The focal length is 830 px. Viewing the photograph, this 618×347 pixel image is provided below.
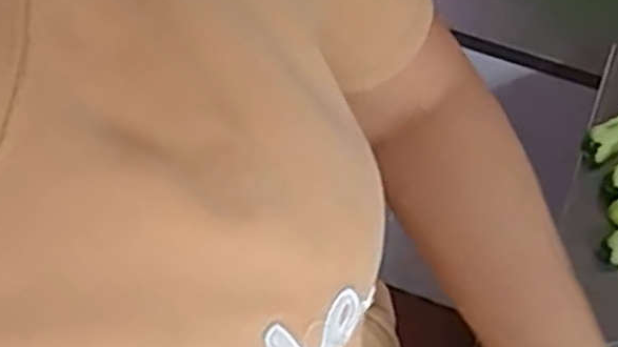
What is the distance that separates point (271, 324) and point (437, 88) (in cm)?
18.8

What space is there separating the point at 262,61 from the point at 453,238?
0.590 ft

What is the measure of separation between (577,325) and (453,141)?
0.337 feet

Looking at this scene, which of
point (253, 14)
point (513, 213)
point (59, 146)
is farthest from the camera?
point (513, 213)

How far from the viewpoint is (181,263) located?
0.729ft

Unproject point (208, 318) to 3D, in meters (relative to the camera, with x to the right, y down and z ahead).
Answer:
(-0.027, 0.039, 0.233)

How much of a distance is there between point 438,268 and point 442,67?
98mm

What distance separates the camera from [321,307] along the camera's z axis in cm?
25.8

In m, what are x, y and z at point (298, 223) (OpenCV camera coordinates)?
(-0.003, 0.014, 0.243)

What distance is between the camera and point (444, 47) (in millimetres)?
404

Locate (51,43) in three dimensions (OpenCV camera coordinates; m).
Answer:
(-0.058, -0.030, 0.196)

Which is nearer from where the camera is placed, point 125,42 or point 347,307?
point 125,42

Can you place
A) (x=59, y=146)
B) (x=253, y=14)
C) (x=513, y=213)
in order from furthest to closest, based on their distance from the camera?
(x=513, y=213) → (x=253, y=14) → (x=59, y=146)

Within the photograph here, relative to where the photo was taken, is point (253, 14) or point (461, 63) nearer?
point (253, 14)

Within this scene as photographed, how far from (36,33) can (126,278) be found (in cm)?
6.3

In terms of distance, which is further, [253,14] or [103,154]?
[253,14]

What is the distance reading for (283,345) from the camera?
252 mm

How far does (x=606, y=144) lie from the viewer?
0.691 meters

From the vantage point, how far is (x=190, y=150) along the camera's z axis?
219 mm

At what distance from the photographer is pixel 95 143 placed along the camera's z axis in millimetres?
206

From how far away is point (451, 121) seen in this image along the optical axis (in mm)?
397

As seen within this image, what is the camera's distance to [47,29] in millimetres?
195

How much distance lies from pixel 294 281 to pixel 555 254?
0.184 meters
